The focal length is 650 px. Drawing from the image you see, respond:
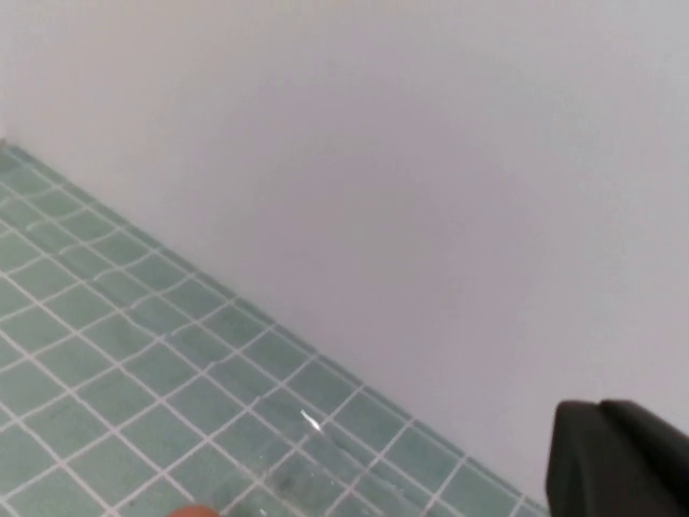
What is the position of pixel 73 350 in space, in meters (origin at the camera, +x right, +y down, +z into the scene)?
(-0.198, 0.058, 0.486)

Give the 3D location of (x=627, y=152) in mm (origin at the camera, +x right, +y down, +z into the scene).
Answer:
(146, -62, 338)

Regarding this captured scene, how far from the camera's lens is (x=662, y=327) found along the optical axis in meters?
0.37

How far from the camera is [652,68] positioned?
31.3 cm

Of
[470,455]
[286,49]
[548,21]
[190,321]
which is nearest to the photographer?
[548,21]

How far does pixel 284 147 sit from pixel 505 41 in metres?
0.18

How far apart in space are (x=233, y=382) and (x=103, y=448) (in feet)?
0.34

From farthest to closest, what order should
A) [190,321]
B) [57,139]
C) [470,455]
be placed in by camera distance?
[57,139]
[190,321]
[470,455]

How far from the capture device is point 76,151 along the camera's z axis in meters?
0.63

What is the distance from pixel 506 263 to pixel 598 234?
0.06m

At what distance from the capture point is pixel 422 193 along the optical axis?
42.1cm

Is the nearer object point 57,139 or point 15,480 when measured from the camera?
point 15,480

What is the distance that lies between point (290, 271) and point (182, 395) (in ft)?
0.42

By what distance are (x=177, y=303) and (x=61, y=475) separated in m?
0.18

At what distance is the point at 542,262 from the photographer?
39.3 cm

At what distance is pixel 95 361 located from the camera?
1.583 feet

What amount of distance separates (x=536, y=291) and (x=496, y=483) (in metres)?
0.16

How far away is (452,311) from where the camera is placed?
1.470 feet

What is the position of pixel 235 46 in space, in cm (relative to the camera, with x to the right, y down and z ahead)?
(-7.5, -15.8, 46.0)

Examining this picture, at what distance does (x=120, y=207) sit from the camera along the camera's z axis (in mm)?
627

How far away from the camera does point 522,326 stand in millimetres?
421

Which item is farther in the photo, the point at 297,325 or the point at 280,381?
the point at 297,325

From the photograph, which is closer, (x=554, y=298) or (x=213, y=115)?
(x=554, y=298)
